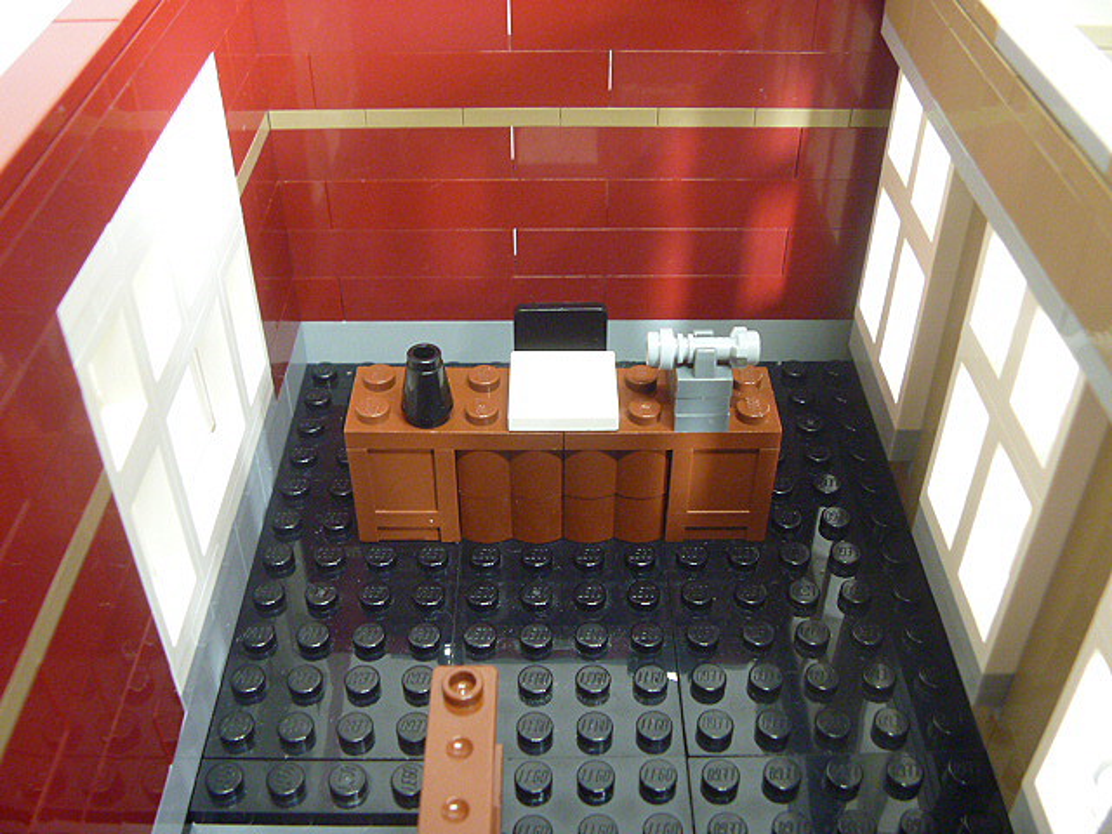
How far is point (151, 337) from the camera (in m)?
0.144
